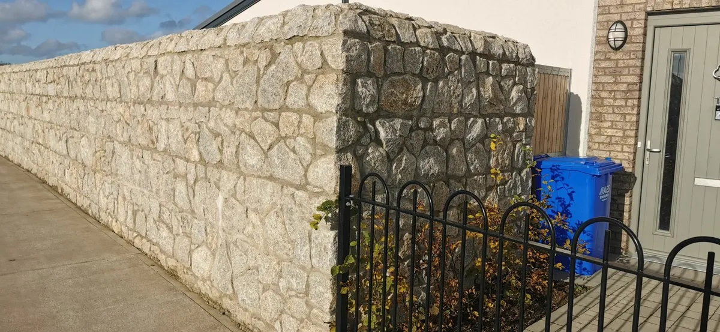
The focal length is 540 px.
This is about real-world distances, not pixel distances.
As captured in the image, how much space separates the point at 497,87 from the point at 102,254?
13.5ft

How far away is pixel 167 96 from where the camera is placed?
4840 millimetres

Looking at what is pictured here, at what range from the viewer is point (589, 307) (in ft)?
13.8

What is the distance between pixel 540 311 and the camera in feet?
13.6

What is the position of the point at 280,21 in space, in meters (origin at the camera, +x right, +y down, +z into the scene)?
(-0.50, -0.91, 3.42)

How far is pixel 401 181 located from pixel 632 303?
225cm

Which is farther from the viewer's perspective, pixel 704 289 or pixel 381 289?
pixel 381 289

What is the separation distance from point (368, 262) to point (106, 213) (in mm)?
4310

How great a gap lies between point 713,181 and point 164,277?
5230 millimetres

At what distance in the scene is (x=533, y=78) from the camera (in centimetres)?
470

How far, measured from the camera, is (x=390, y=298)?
3.40m

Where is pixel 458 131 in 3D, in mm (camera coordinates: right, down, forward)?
(713, -247, 3920)

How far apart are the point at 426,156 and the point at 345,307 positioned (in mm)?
1142

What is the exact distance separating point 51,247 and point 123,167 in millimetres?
1082

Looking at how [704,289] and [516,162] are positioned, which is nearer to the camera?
[704,289]

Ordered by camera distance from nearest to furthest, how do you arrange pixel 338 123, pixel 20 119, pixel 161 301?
pixel 338 123, pixel 161 301, pixel 20 119

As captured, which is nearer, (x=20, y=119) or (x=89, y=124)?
(x=89, y=124)

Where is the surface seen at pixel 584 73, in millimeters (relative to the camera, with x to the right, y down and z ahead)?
(2379, -981, 5758)

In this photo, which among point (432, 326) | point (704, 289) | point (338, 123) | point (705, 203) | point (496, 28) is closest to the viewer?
point (704, 289)

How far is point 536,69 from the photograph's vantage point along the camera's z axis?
15.5 ft

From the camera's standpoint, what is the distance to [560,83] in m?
5.66

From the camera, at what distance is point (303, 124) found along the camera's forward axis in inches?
128

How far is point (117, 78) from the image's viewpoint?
19.0ft
